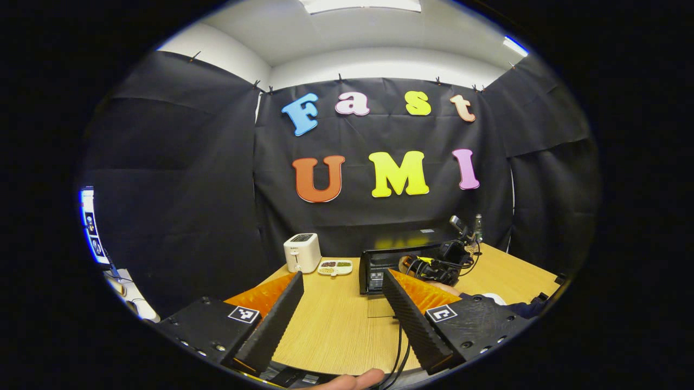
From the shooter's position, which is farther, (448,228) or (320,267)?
(448,228)

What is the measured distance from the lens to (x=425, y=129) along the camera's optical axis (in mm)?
906

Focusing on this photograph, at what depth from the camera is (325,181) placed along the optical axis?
94.9 centimetres

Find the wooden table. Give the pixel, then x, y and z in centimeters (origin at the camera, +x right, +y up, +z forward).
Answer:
[336, 319], at (-2.1, -34.9, 33.9)

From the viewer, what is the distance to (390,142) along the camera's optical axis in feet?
3.045

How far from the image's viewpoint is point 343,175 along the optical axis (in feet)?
3.076

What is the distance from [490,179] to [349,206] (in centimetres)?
92.6

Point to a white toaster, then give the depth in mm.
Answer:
(302, 252), 627 mm

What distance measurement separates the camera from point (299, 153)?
0.971 meters

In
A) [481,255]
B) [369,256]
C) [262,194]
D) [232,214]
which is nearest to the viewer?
[369,256]

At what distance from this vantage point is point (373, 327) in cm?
29.8

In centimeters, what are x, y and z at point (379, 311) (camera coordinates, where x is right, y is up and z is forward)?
(9.3, -34.0, 36.3)

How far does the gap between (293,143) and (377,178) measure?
1.842 feet

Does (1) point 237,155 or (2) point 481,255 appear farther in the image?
(1) point 237,155

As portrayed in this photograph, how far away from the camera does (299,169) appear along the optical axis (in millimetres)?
962

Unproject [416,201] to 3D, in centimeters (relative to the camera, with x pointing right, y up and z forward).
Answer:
(39.0, -1.5, 88.6)

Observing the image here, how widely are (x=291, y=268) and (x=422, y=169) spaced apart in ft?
2.892

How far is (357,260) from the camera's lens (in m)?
0.743

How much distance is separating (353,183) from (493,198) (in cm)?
89.9
